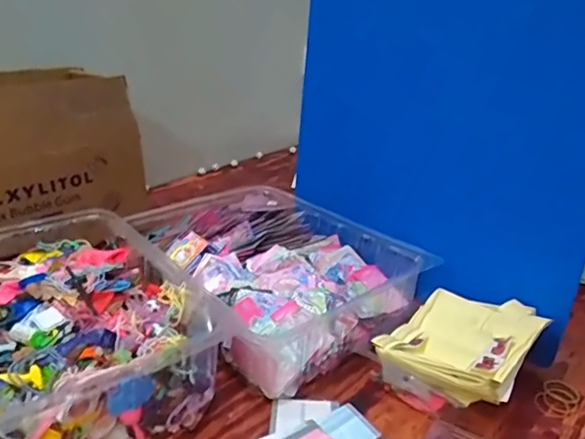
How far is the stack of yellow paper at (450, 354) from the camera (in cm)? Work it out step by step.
Opposite edges: (382, 334), (507, 402)
Real size: about 19.0 cm
Apparent size = sqrt((507 - 382)^2 + (402 - 334)^2) = 142 px
Focal length: about 500 px
Distance = focal length * real size / apparent size = 500 * 19.0 / 142 = 66.9 cm
